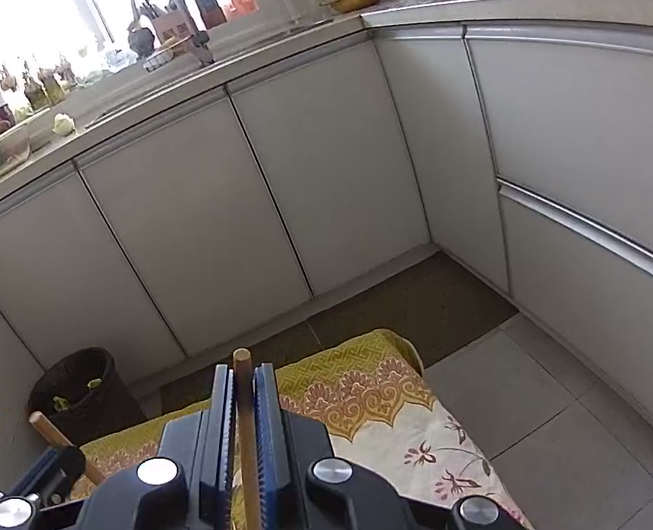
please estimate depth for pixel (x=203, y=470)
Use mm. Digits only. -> 78
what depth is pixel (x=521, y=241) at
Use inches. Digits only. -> 37.4
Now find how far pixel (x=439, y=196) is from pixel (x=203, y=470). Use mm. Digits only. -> 1226
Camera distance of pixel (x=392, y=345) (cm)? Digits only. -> 77.4
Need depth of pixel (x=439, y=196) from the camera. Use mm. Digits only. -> 1238
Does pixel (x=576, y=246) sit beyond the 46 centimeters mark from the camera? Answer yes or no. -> Yes
